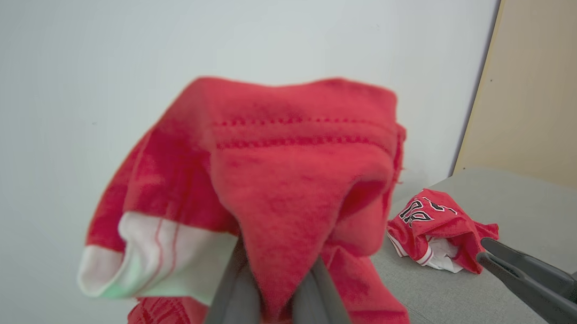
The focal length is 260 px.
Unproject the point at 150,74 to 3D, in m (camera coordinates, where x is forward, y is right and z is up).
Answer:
(0.452, -0.249, 0.158)

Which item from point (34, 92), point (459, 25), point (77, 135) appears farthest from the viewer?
point (459, 25)

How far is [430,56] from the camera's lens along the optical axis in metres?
1.10

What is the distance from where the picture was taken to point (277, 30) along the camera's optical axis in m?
0.60

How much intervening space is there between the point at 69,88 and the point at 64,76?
0.063ft

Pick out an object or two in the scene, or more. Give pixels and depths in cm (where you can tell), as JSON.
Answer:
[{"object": "jersey", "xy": [434, 229], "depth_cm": 49.7}, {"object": "clothing", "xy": [279, 178]}]

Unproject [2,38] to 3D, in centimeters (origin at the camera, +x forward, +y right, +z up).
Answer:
(31.1, -39.4, 17.3)

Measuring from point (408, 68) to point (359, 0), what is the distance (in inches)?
14.69

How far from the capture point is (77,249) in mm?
443

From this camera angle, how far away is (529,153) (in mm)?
1299

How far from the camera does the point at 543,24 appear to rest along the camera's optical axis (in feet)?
3.90

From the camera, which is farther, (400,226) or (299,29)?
(299,29)

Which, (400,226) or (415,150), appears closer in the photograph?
(400,226)

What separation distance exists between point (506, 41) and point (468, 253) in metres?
1.31

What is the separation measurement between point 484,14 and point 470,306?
148.0 centimetres

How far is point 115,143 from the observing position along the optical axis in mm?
444

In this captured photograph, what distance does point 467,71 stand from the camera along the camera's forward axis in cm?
139.0

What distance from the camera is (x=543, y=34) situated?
3.920 ft
